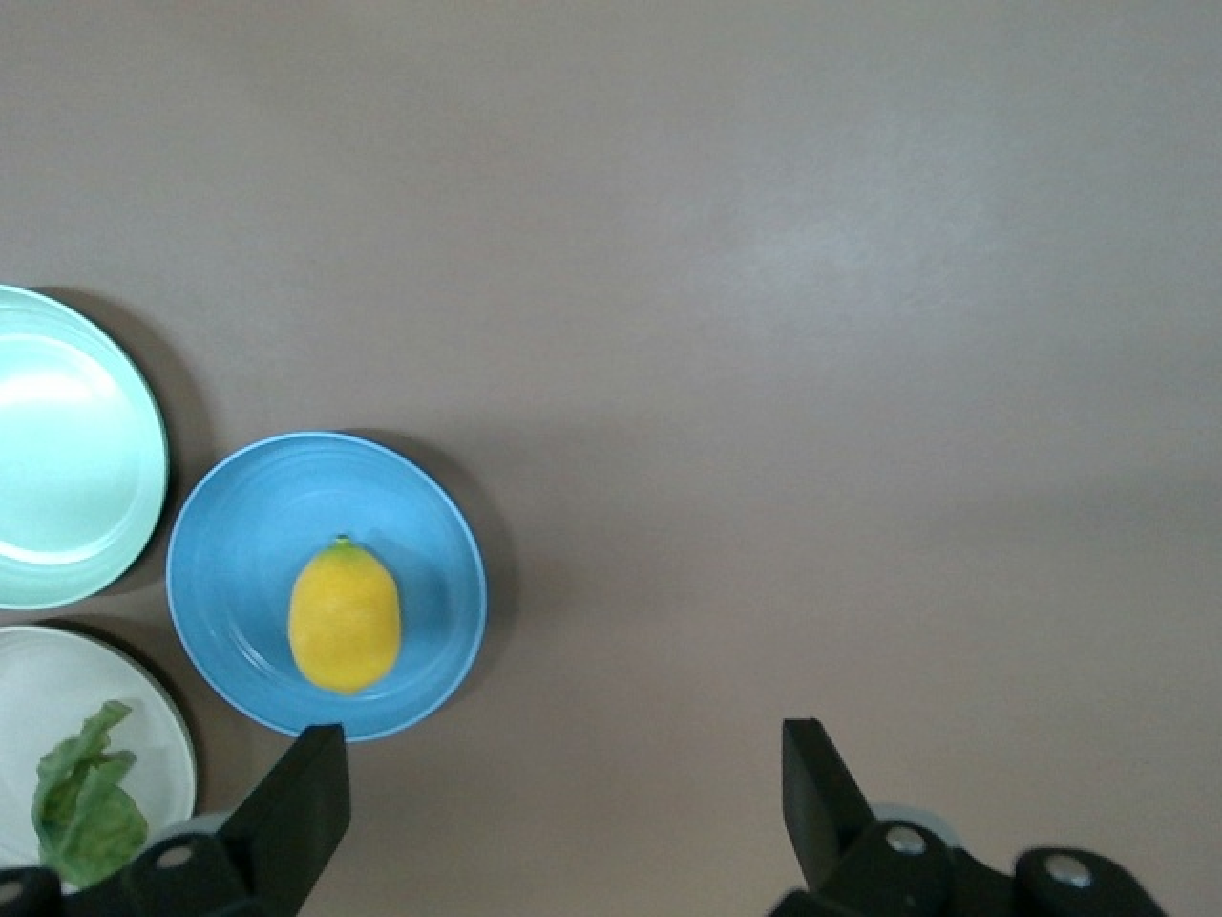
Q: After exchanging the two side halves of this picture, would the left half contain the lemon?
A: no
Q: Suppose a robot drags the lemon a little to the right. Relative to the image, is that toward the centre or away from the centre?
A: toward the centre
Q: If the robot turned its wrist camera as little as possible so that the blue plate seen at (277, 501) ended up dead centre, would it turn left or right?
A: left
